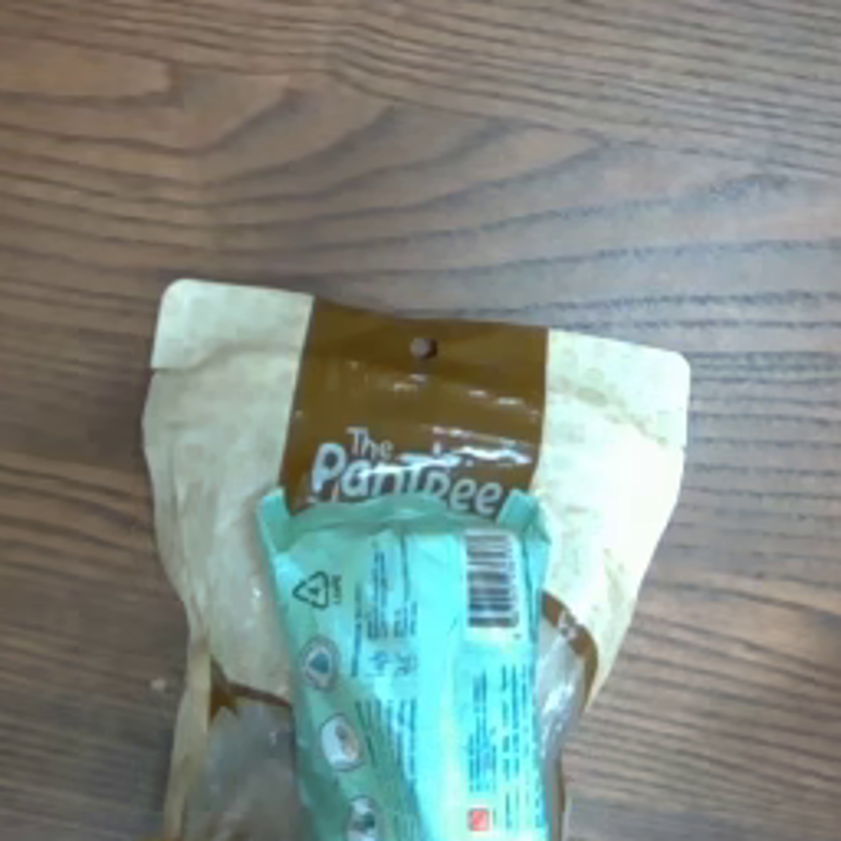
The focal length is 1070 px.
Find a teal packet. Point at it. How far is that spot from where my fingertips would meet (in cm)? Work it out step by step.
Where the fingertips would meet: at (386, 731), depth ~ 9.5 cm
Teal packet: at (405, 576), depth ~ 26.6 cm
Ahead = object depth - fingertip depth = 26.6 - 9.5 = 17.1 cm
Right of the fingertips ~ 0.3 cm
Down from the fingertips ~ 2.2 cm
Distance = sqrt(ahead**2 + right**2 + down**2) = sqrt(17.1**2 + 0.3**2 + 2.2**2) = 17.2 cm
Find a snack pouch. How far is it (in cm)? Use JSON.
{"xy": [333, 402], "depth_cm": 29.3}
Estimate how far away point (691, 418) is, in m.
0.31
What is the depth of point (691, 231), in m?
0.32
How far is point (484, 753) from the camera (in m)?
0.26
